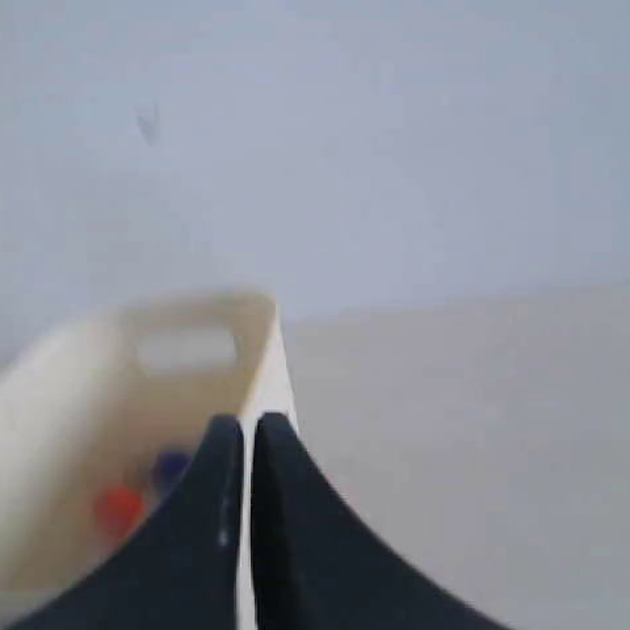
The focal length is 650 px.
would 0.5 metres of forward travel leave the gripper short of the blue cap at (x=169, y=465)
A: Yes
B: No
B
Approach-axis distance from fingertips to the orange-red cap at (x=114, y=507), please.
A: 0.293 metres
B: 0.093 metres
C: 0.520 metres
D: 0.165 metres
A
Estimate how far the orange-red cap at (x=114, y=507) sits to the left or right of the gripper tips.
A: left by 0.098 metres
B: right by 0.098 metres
A
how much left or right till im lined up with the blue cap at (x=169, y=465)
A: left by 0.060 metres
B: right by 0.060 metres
A
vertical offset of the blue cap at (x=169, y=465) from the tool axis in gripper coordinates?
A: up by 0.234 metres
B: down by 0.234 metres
B
